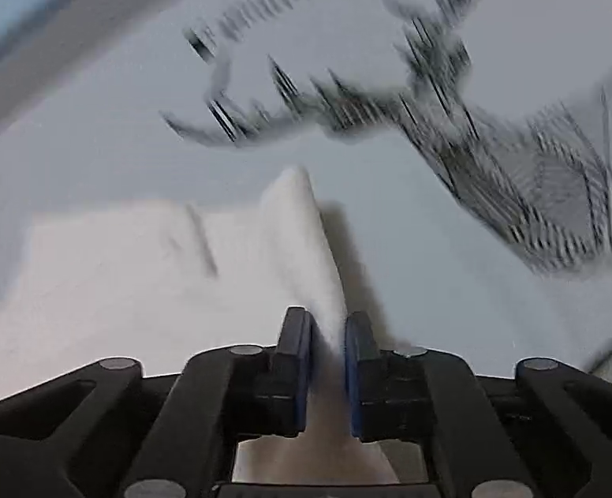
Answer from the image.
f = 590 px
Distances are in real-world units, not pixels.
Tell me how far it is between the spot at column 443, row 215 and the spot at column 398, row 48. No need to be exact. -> 9 cm
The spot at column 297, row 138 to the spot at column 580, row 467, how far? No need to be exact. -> Roughly 21 cm in a straight line.
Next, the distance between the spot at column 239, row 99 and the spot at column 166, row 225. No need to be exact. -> roughly 8 cm
